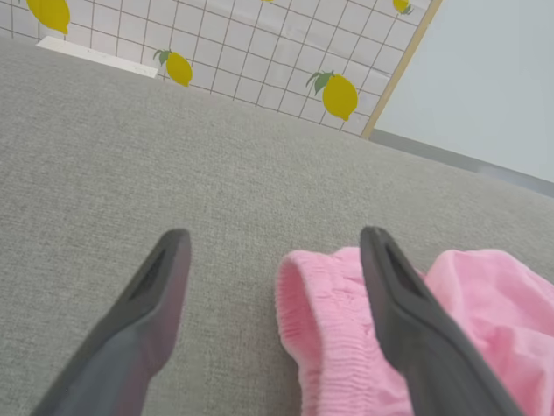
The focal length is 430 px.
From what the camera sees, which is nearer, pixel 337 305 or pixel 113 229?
pixel 337 305

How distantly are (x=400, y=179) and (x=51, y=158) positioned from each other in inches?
10.67

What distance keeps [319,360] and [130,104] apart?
0.803 ft

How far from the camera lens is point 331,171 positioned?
13.20 inches

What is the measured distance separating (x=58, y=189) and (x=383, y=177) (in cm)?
25.0

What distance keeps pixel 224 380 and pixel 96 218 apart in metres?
0.105

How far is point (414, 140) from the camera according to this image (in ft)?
3.753

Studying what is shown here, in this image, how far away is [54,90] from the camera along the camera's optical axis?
29.3cm

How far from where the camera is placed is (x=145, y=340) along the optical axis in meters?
0.076

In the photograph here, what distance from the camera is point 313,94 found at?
0.890 m

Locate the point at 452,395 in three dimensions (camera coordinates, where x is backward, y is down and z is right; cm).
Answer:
(-6.5, 2.9, 2.7)

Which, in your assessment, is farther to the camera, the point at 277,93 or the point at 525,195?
the point at 277,93

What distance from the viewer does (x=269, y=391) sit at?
0.179m

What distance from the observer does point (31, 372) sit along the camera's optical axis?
151 millimetres

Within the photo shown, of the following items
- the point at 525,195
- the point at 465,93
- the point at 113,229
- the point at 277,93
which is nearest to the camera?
the point at 113,229

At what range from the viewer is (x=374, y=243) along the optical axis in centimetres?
9.8

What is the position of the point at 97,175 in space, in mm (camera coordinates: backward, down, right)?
(-238, -19, -102)

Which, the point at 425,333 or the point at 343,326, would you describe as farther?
the point at 343,326

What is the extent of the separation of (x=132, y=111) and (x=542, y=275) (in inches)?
12.93

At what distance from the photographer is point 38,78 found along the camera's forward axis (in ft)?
0.983

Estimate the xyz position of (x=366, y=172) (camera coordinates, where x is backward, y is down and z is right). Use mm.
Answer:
(-358, -31, 74)

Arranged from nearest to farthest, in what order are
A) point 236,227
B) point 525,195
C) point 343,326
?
point 343,326, point 236,227, point 525,195

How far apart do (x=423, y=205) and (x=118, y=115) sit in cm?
24.1
